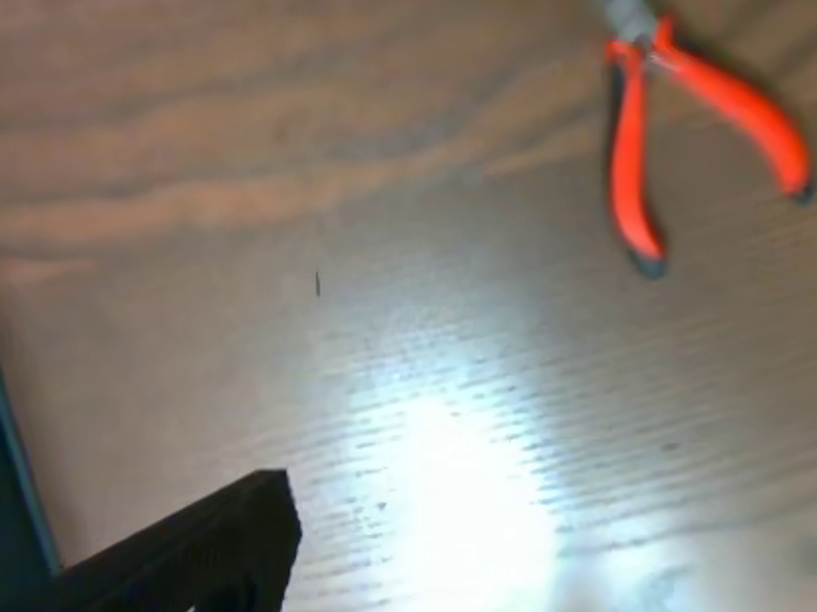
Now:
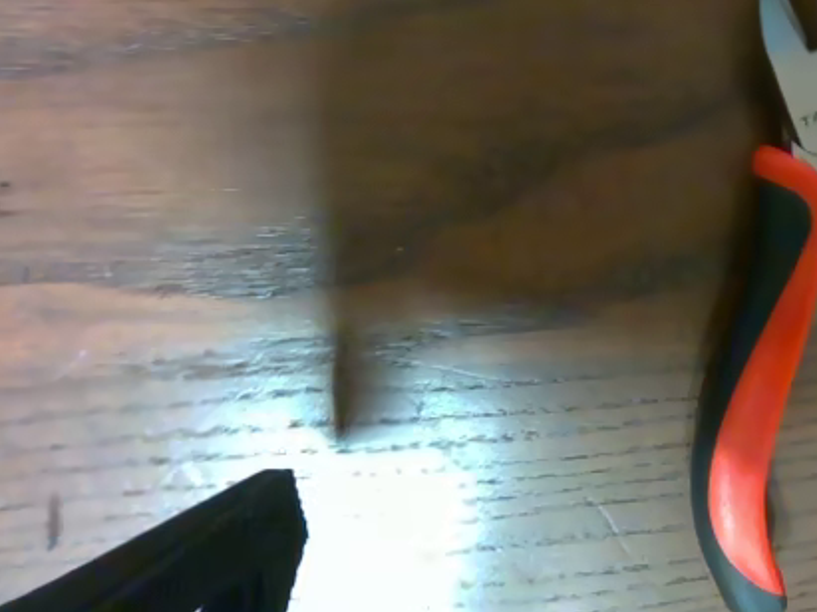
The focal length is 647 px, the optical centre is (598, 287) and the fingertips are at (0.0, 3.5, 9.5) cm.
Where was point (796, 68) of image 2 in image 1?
[610, 3]
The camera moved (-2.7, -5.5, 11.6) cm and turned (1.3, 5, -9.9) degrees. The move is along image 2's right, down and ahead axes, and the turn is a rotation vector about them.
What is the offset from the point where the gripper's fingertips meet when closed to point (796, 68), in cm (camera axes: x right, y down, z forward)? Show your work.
Match in image 1: (610, 3)
Lens distortion: small
Corrected for the turn = (610, 3) rotated by (-1.3, -5, 9.9) degrees = (601, 22)
Disparity in x = 601 − 796 = -195 px
Pixels from centre = 601 − 598 = 3 px
Depth = (focal length × move right − pixels from centre × move ahead) ÷ disparity = (647 × (-2.7) − 3 × 11.6) ÷ (-195) = (-1746.9 − 34.8) ÷ (-195) = -1781.7 ÷ (-195) = 9.1 cm
Right of the camera = (x − centre x) × depth ÷ focal length = (796 − 598) × 9.1 ÷ 647 = 2.8 cm
Down from the camera = (y − centre y) × depth ÷ focal length = (68 − 287) × 9.1 ÷ 647 = -3.1 cm
From the fingertips = (right, down, depth) − fingertips = (2.8, -3.1, 9.1) − (0.0, 3.5, 9.5) = (2.8, -6.6, -0.4) cm
Would the fingertips close on that exact spot? no
